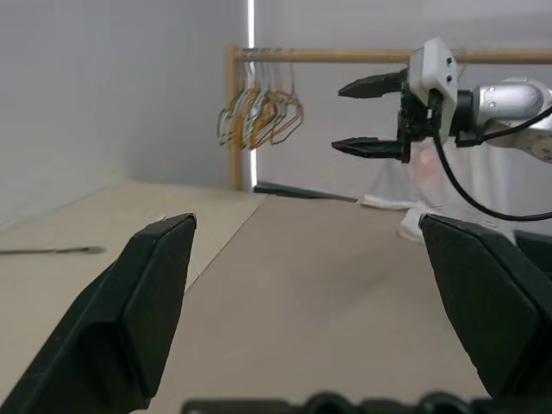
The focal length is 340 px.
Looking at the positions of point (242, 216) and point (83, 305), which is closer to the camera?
point (83, 305)

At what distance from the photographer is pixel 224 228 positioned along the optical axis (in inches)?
24.64

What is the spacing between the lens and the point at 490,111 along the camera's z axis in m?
0.344

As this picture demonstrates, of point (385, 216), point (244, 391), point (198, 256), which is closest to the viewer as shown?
point (244, 391)

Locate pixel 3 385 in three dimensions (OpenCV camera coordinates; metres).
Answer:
(-0.250, 0.163, 0.307)

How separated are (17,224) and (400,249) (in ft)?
2.215

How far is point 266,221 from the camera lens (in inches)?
25.79

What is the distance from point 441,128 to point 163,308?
353 millimetres

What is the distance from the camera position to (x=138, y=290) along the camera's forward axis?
6.5 cm

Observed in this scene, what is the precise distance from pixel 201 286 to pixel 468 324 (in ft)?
1.336

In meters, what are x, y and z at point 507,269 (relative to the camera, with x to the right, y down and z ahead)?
(0.047, 0.013, 0.069)

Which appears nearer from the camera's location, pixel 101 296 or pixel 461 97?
pixel 101 296

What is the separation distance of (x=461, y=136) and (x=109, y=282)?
387mm

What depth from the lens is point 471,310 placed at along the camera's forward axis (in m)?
0.079

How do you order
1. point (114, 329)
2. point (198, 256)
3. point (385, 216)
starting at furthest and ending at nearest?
1. point (385, 216)
2. point (198, 256)
3. point (114, 329)

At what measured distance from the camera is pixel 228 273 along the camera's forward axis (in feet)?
1.591

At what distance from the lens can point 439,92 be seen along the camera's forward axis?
32.8 cm

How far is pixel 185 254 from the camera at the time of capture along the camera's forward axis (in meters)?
0.095

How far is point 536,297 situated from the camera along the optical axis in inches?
2.45

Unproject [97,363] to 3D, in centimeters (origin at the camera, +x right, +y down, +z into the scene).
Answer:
(-3.3, 2.8, 6.1)

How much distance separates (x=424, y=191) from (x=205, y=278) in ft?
1.727

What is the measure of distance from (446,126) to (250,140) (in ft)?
1.482

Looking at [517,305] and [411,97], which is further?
[411,97]
